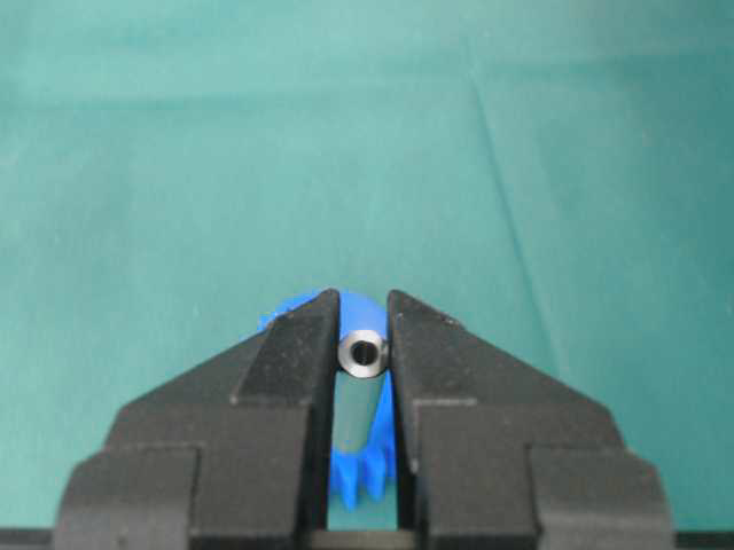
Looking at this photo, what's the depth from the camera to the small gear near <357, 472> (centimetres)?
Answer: Approximately 23.0 centimetres.
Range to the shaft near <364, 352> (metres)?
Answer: Approximately 0.146 metres.
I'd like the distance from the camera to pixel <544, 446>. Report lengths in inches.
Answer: Approximately 3.4 inches.
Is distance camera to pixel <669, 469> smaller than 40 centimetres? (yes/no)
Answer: Yes.
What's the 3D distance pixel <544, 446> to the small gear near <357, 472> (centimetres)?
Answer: Approximately 15.2 centimetres.
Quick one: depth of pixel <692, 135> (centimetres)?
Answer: Approximately 33.5 centimetres.
